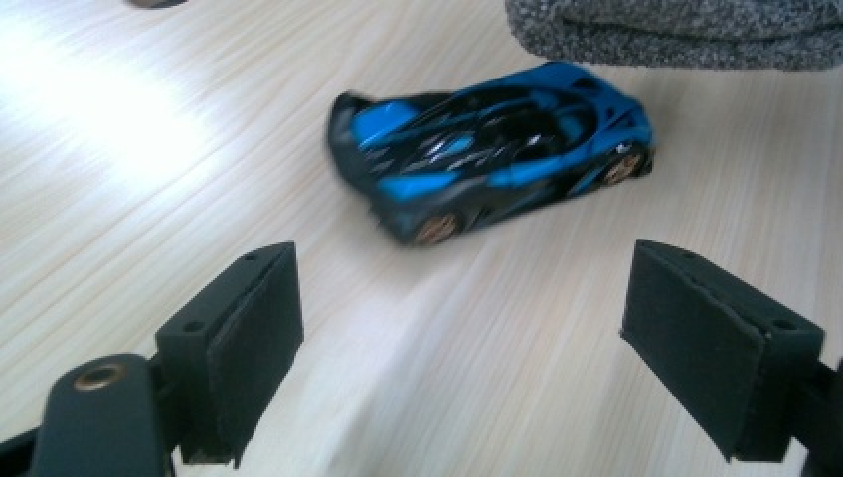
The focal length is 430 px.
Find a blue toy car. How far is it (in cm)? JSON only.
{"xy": [492, 150], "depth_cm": 17.4}
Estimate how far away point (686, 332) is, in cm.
7.0
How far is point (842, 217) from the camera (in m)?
0.195
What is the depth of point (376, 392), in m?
0.148
